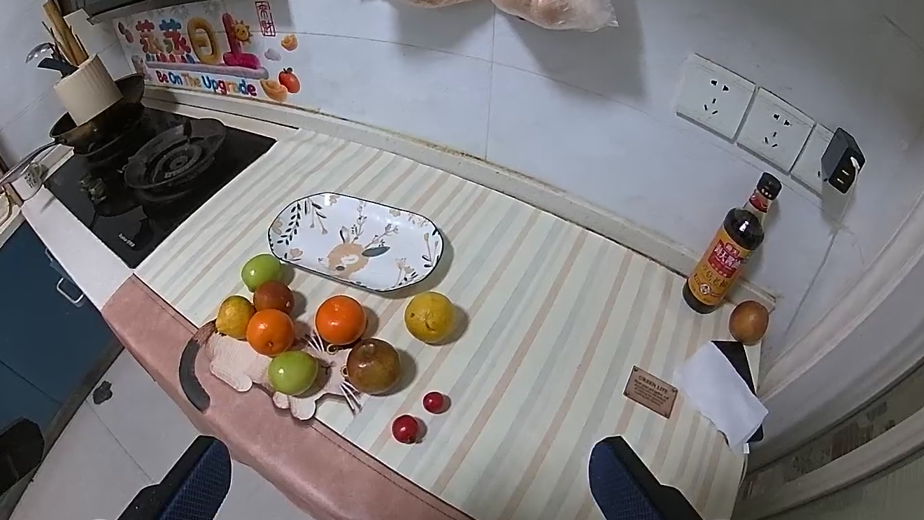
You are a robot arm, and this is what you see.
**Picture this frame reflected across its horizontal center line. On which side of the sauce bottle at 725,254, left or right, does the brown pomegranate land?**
left

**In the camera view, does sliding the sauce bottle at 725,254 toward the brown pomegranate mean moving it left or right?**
left

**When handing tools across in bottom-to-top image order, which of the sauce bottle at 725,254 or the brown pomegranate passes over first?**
the brown pomegranate

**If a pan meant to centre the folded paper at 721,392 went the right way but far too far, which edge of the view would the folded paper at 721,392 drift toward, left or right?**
left

